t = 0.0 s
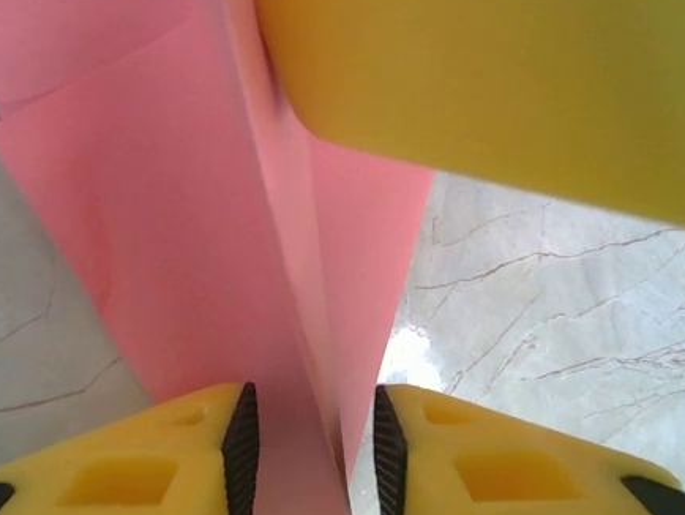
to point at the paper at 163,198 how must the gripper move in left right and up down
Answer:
2.2 cm to the left, then 3.1 cm up
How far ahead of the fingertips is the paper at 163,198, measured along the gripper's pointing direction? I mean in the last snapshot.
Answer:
about 1.1 cm
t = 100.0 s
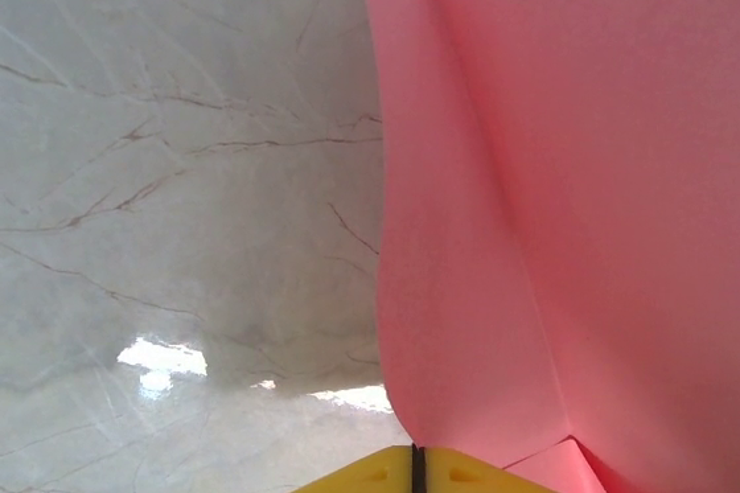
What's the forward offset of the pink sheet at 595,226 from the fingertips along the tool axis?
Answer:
about 2.0 cm
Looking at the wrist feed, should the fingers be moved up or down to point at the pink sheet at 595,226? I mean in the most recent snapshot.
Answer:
up
